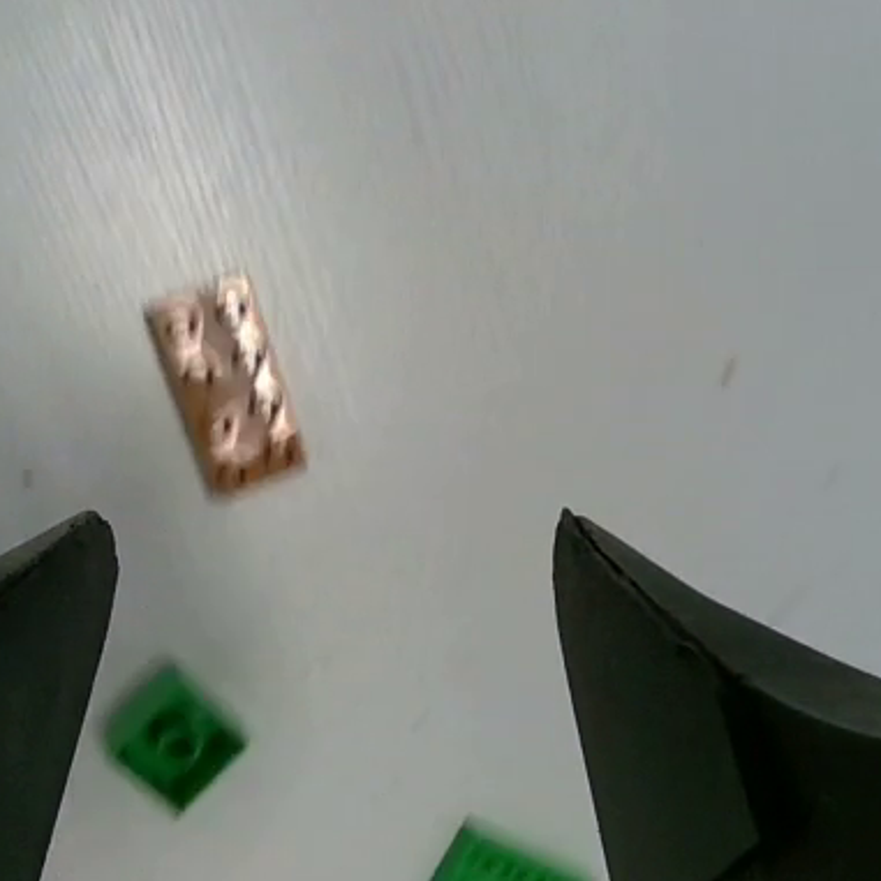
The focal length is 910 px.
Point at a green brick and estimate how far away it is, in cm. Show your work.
Location: (172, 736)
Endpoints: (130, 697), (214, 780)
Size in the image = sqrt((214 - 130)**2 + (780 - 697)**2) = 118 px
Physical size ~ 3.7 cm
Depth = focal length * physical size / size in the image = 910 * 3.7 / 118 = 28.5 cm
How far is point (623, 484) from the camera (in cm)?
34.6
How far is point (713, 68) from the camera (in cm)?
33.5
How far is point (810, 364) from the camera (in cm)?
37.0
